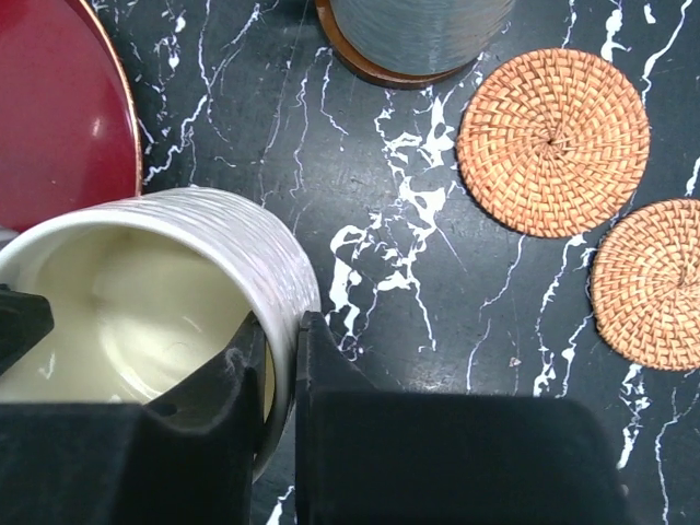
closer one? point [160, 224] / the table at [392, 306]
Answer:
Point [160, 224].
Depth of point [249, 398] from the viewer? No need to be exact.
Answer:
8 cm.
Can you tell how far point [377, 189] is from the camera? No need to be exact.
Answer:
28 cm.
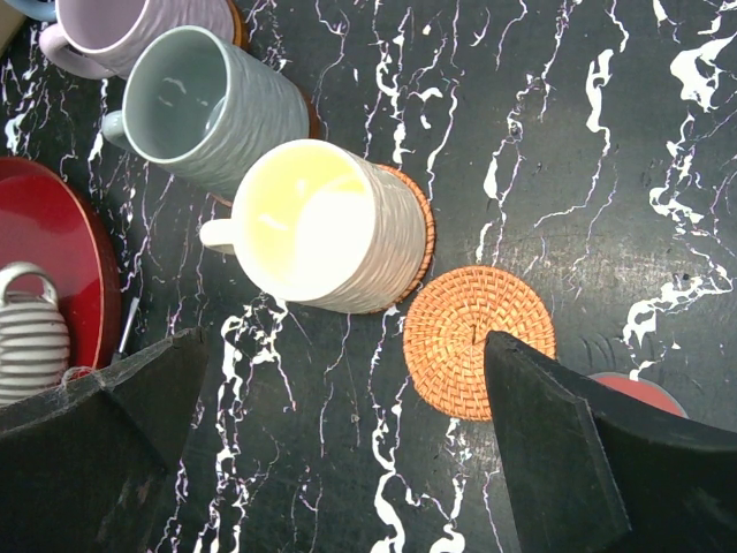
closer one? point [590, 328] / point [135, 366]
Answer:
Point [135, 366].
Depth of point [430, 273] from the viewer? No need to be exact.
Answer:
34 cm.
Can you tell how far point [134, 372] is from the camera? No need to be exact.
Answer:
11 cm.
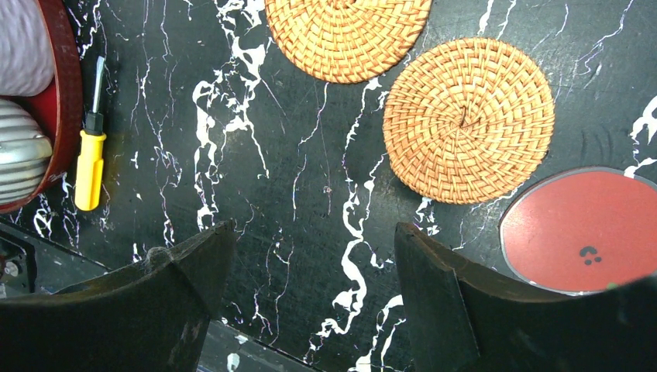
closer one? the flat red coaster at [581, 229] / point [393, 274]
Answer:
The flat red coaster at [581, 229].
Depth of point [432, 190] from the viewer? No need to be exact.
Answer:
22 cm.
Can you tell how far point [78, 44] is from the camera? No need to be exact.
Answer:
29 cm.
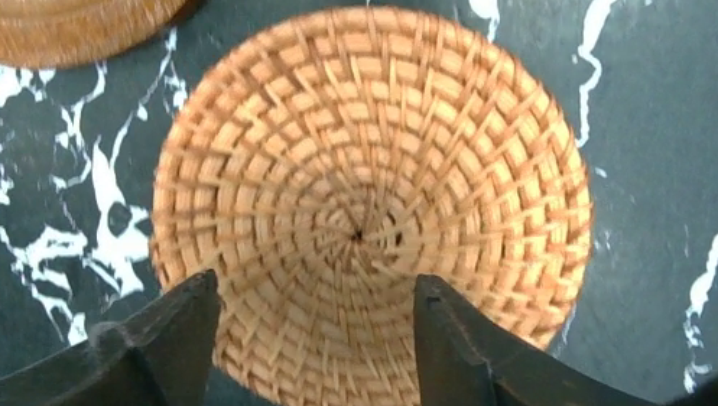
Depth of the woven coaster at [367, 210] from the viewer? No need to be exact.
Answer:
15 cm.
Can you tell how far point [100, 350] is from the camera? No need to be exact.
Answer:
9 cm.
